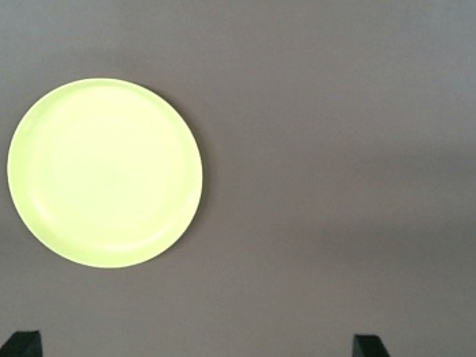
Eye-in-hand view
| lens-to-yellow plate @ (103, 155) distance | 0.51 meters |
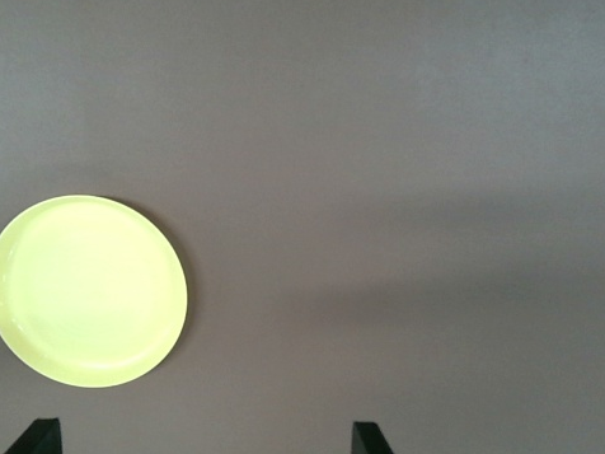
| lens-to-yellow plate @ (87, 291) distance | 0.46 meters |
